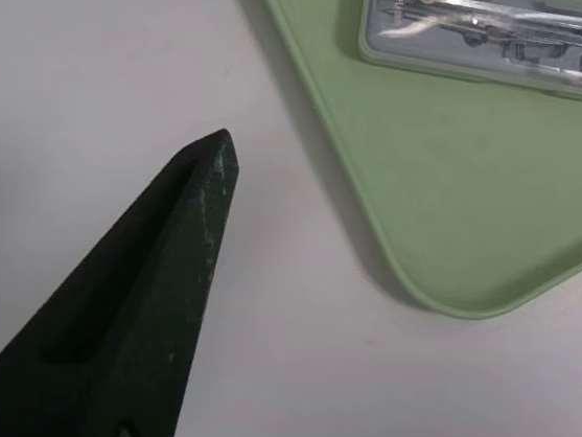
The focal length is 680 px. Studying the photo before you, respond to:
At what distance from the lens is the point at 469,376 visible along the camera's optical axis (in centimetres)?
23.9

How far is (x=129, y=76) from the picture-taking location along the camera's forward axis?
0.235 metres

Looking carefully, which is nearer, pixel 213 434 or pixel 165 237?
pixel 165 237

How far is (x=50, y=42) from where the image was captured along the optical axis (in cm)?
23.3

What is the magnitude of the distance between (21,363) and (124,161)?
0.158 m

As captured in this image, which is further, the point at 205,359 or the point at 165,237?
the point at 205,359

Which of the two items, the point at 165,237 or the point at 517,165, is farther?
the point at 517,165

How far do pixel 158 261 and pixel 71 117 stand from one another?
15.4 cm

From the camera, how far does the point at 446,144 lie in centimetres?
23.8

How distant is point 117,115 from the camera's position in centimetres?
23.4

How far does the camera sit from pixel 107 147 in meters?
0.234

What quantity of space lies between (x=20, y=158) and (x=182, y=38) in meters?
0.063

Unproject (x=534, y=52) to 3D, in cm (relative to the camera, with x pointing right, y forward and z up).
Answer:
(8.7, 22.9, 6.0)

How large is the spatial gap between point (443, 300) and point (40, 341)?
17.4 centimetres

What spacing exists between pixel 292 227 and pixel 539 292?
0.091 meters

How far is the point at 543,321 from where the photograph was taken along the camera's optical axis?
0.241 metres

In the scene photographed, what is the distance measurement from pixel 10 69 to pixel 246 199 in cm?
8.3

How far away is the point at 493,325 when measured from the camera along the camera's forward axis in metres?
0.240

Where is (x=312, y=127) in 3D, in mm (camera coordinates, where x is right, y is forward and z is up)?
(8, 238, 32)

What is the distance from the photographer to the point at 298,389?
0.772ft

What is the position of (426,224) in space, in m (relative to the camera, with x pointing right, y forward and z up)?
(0.049, 0.237, -0.002)
